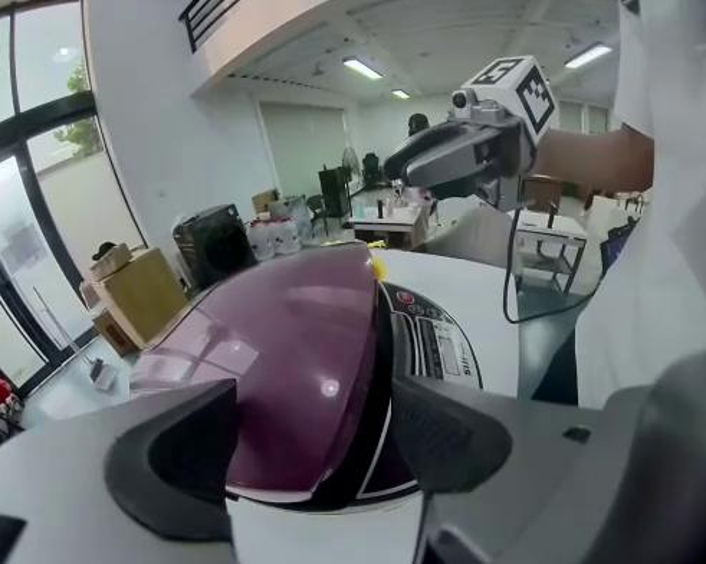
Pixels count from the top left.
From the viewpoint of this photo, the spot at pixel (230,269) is 2.09 metres away.
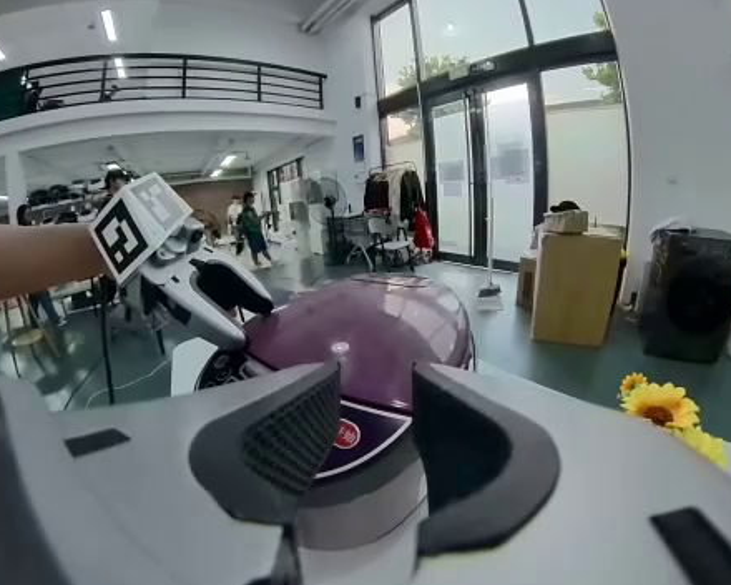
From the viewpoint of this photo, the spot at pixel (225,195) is 6.05 metres away.
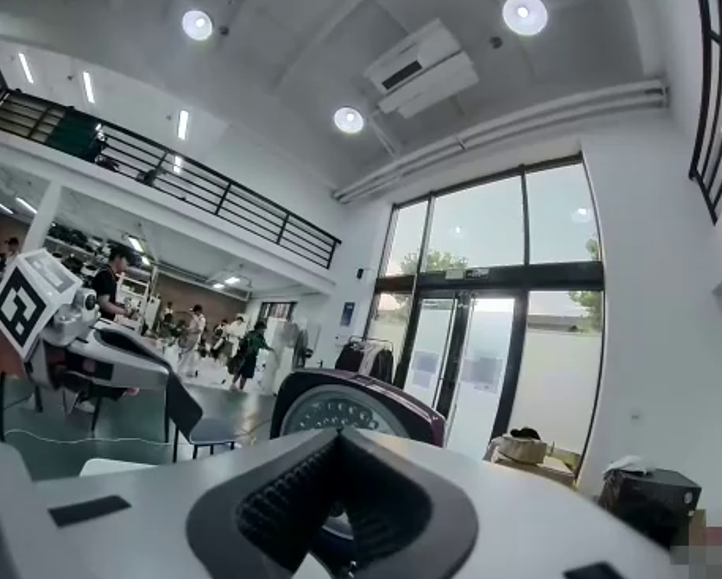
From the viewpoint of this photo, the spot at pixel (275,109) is 4.39 metres away.
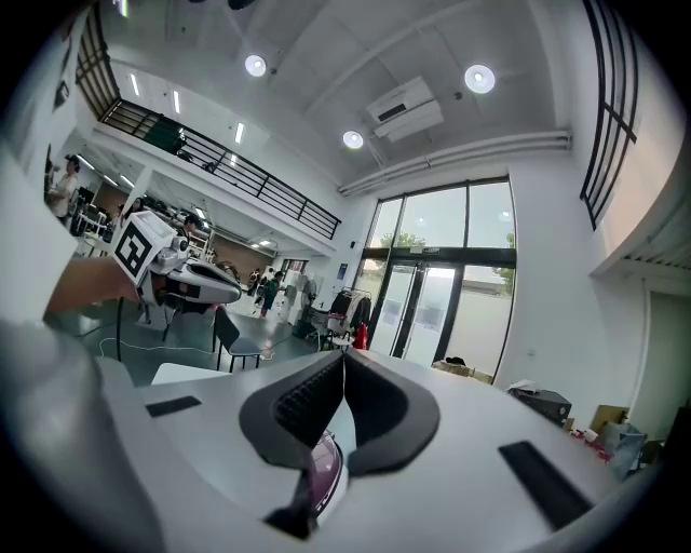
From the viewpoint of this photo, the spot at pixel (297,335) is 3.97 metres away.
